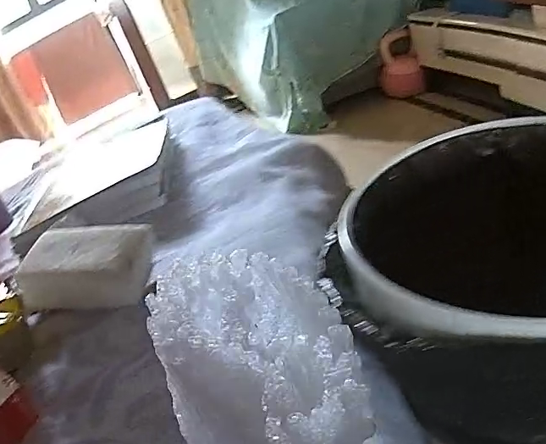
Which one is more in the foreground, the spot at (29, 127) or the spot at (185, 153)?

spot at (185, 153)

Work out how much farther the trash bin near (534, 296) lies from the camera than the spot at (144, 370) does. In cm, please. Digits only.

5.1

